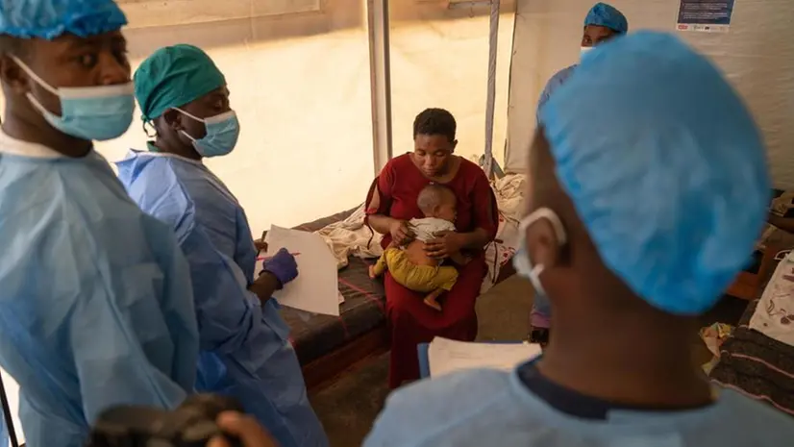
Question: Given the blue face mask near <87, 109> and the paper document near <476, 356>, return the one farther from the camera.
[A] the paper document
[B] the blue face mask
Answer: A

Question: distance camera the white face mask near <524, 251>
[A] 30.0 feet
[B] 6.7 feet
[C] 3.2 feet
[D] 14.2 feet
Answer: C

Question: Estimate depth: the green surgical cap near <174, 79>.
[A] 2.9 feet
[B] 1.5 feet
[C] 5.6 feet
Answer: C

